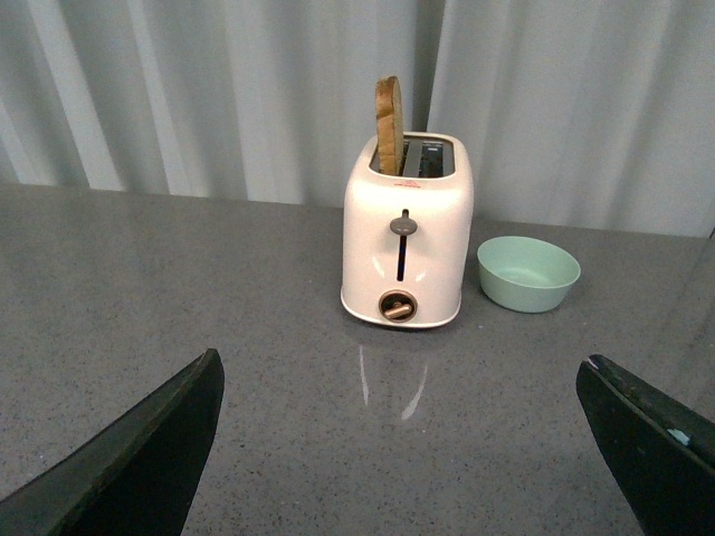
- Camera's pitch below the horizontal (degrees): 30 deg
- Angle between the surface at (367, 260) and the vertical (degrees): 0 deg
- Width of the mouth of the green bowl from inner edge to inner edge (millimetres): 119 mm
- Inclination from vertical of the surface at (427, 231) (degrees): 5 deg
